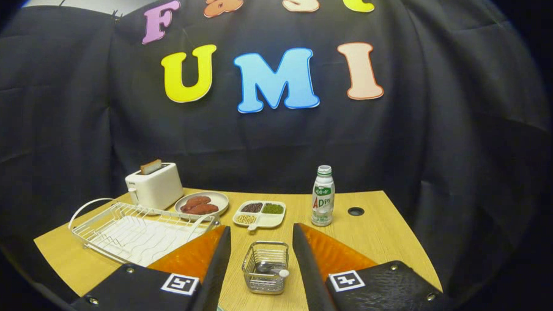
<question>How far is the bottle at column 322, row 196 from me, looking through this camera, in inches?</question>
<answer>Roughly 19.8 inches.</answer>
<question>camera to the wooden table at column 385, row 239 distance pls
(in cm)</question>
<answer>Roughly 41.7 centimetres.</answer>
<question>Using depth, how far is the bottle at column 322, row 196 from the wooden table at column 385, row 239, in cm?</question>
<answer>Roughly 22.2 centimetres.</answer>
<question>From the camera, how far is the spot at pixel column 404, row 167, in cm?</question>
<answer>Roughly 76.5 centimetres.</answer>
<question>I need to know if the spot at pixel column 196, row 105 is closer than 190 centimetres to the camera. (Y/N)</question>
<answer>Y.</answer>
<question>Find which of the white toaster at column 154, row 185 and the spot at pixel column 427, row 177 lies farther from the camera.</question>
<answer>The spot at pixel column 427, row 177.</answer>
